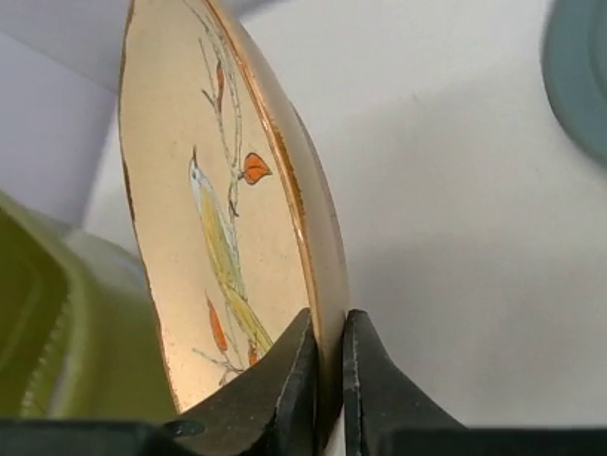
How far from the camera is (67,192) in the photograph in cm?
81.4

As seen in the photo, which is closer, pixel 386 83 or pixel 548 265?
pixel 548 265

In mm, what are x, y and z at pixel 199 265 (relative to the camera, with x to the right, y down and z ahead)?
(-43, 16, 251)

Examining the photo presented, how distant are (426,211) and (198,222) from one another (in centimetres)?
20.1

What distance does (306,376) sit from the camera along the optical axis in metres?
0.11

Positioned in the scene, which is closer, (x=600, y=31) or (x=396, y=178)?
(x=600, y=31)

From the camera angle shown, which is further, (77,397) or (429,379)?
(429,379)

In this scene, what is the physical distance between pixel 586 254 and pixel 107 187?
2.016ft

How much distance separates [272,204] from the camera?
0.614 feet

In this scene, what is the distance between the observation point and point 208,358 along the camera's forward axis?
250mm

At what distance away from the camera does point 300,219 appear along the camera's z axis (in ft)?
0.42

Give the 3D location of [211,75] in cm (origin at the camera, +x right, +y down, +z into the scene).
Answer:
(-3.1, -5.3, 20.7)

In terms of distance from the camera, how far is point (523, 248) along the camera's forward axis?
13.33 inches

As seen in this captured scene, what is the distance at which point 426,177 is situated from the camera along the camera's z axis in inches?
16.13

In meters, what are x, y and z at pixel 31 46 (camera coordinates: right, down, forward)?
(-0.350, -0.234, 0.798)

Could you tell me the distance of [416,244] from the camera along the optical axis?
39.6 cm

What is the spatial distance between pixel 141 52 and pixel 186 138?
0.123 ft

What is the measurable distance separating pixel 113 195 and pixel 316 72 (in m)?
0.34

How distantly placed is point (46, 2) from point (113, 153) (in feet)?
0.62

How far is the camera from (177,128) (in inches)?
9.44

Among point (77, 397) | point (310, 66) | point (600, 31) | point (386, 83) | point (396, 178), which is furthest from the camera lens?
point (310, 66)

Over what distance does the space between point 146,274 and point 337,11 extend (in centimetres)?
36.7

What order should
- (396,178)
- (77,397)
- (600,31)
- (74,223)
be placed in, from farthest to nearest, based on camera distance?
1. (74,223)
2. (396,178)
3. (600,31)
4. (77,397)
